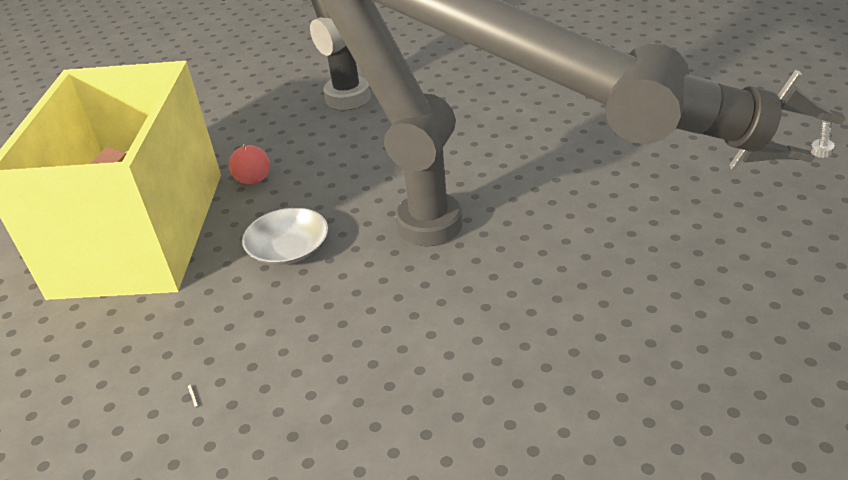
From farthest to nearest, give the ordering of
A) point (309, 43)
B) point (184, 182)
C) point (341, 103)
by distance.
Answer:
point (309, 43)
point (341, 103)
point (184, 182)

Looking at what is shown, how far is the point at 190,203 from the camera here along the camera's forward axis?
118.8cm

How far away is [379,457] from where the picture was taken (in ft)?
2.840

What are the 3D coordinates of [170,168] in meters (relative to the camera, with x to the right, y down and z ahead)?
(-0.371, -0.105, 1.115)

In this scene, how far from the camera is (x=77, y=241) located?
1.055 m

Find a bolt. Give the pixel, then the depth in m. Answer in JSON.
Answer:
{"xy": [823, 143], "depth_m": 0.874}

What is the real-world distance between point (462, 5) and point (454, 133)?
20.88 inches

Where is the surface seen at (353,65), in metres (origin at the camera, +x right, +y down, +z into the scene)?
(-0.135, -0.335, 1.459)

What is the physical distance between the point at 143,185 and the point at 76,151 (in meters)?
0.279

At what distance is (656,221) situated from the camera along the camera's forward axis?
1.149 meters

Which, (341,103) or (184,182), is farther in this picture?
(341,103)

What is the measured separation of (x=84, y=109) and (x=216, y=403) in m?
0.597

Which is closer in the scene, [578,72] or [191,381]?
[578,72]

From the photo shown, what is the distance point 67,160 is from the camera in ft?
3.900

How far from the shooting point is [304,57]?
5.539 ft

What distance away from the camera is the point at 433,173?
1089 millimetres

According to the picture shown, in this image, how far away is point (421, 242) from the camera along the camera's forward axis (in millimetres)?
1140

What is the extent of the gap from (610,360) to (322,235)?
1.537 feet
